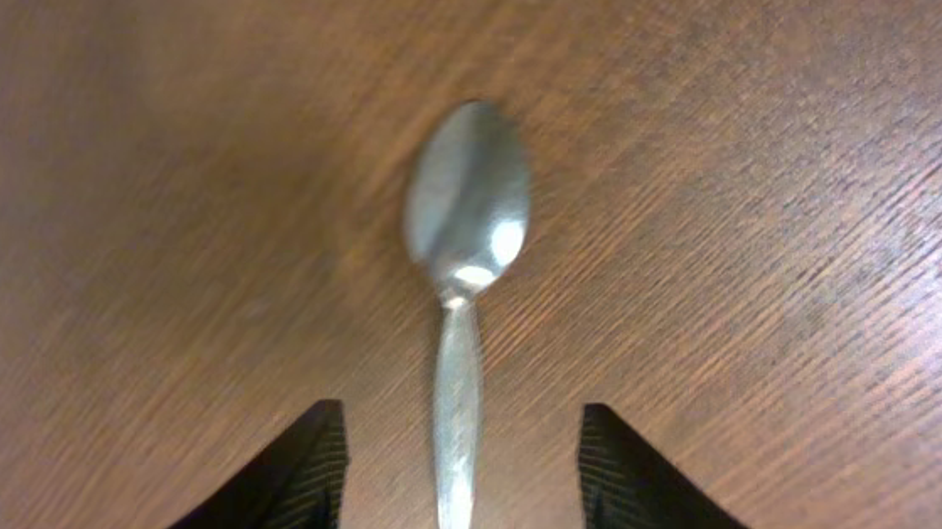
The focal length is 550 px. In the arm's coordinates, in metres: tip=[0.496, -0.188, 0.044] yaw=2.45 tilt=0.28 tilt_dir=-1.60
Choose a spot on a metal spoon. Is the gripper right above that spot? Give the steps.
Metal spoon: pixel (465, 218)
Going straight down, the gripper lands at: (488, 323)
Offset right in the picture ≈ -0.005 m
Offset up in the picture ≈ 0.028 m
Picture right, in the arm's axes = (cos(yaw), sin(yaw)) = (cos(2.45), sin(2.45)) = (-0.770, 0.638)
Picture up, in the arm's axes = (-sin(yaw), cos(yaw)) = (-0.638, -0.770)
Move = offset right · picture right + offset up · picture up = -0.005 · (-0.770, 0.638) + 0.028 · (-0.638, -0.770) = (-0.014, -0.025) m
Target = tip + move = (0.496, -0.188) + (-0.014, -0.025) = (0.482, -0.213) m
Distance to move = √((-0.014)² + (-0.025)²) = 0.029 m
Lined up (within 0.02 m)? 0.029 ≥ 0.02, so no
